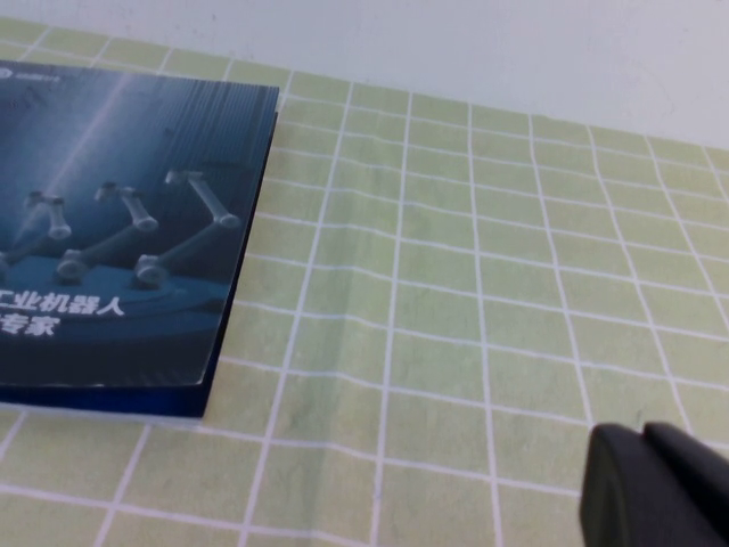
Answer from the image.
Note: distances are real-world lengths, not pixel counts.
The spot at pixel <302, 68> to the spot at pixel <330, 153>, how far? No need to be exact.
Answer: 13 centimetres
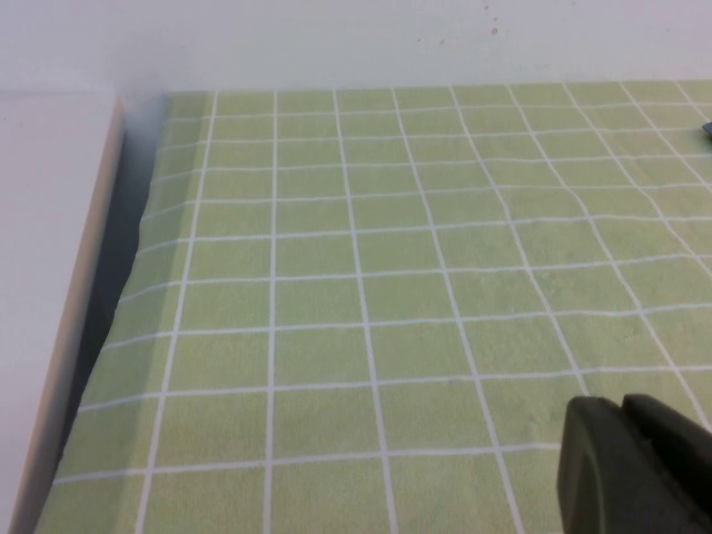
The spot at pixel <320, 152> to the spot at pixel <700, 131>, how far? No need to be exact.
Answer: 31 centimetres
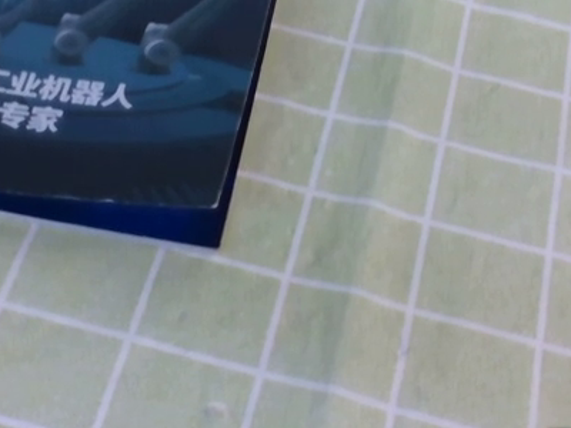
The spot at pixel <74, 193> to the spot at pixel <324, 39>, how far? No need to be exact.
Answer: 13 centimetres
